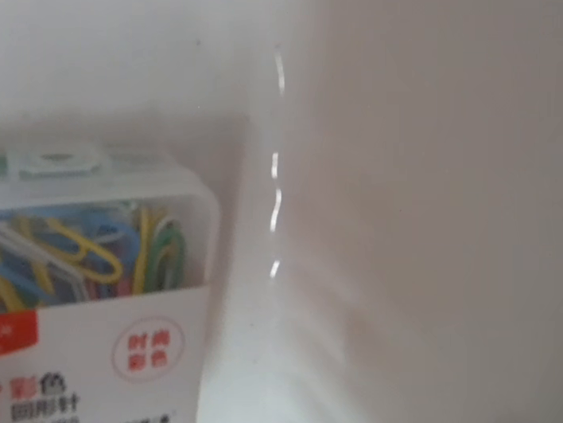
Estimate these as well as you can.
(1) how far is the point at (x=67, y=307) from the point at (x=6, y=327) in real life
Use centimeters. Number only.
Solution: 1
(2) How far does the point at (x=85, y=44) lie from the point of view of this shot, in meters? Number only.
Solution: 0.09
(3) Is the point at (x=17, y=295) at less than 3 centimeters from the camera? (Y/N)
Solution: N
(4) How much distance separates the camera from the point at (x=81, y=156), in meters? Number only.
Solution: 0.09
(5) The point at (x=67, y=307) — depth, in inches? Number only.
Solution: 3
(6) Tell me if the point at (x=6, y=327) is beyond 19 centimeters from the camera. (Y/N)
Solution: N
